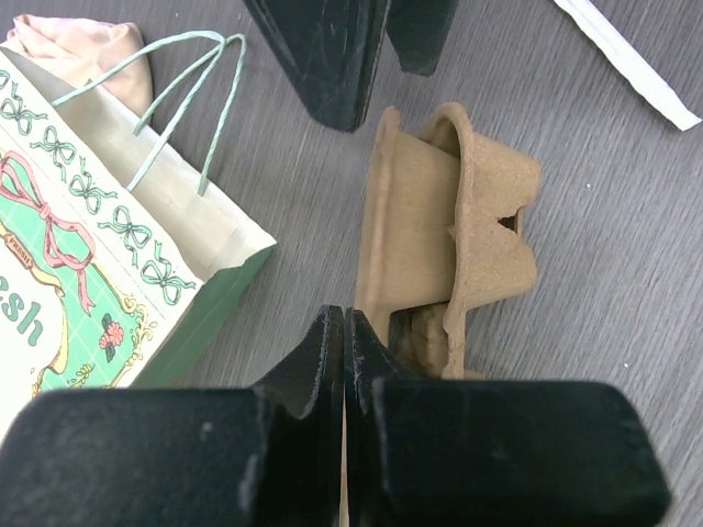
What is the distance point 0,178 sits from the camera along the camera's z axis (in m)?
0.237

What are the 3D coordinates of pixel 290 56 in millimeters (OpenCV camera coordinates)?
(-14, -49, 100)

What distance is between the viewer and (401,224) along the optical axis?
171 mm

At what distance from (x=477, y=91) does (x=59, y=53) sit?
0.366 m

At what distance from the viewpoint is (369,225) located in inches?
6.61

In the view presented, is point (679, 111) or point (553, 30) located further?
point (553, 30)

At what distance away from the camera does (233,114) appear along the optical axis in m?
0.317

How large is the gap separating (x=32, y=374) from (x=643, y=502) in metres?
0.284

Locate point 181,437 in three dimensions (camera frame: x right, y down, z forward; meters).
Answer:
(-0.013, 0.013, 0.032)

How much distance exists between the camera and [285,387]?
8.1cm

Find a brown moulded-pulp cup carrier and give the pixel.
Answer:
(450,231)

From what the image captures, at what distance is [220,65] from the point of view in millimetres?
322

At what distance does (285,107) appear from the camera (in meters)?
0.299

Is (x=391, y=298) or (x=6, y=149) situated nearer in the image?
(x=391, y=298)

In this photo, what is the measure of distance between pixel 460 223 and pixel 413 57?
0.071 metres

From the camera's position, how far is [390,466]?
0.032m

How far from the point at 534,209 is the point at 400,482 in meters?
0.228

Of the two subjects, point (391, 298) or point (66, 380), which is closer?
point (391, 298)
